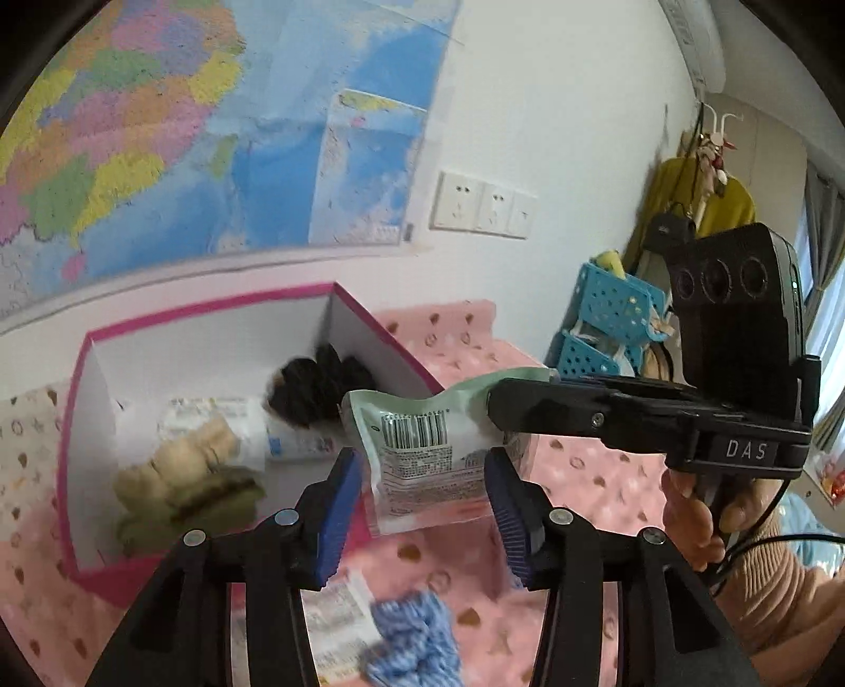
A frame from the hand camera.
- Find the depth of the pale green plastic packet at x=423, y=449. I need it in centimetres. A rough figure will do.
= 12
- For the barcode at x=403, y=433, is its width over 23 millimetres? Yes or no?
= no
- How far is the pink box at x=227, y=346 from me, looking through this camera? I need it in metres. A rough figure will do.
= 0.31
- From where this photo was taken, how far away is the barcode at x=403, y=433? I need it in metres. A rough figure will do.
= 0.12
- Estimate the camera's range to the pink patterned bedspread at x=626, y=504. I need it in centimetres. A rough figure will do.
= 31
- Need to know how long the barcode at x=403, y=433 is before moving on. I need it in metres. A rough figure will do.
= 0.02
